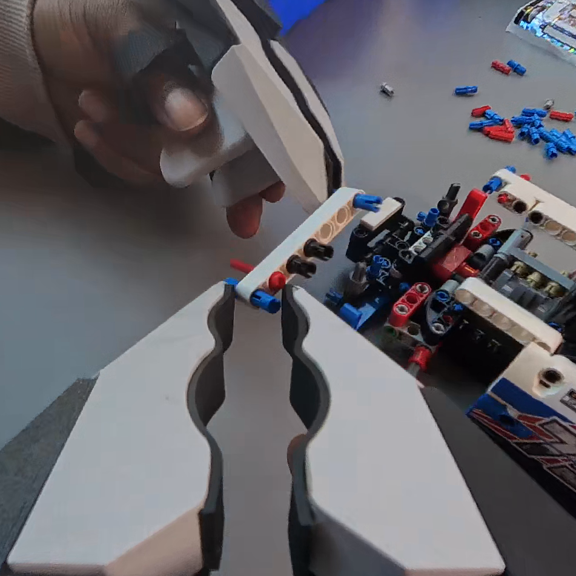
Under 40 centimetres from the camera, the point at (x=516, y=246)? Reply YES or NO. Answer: YES
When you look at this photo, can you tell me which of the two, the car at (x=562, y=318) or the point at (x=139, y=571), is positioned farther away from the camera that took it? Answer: The car at (x=562, y=318)
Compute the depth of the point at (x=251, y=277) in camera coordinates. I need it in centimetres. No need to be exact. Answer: 15 centimetres
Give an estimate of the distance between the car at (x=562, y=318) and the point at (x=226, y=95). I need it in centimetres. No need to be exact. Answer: 14 centimetres
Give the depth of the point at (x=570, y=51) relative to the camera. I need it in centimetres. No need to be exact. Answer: 43 centimetres
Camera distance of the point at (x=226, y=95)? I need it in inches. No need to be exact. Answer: 7 inches
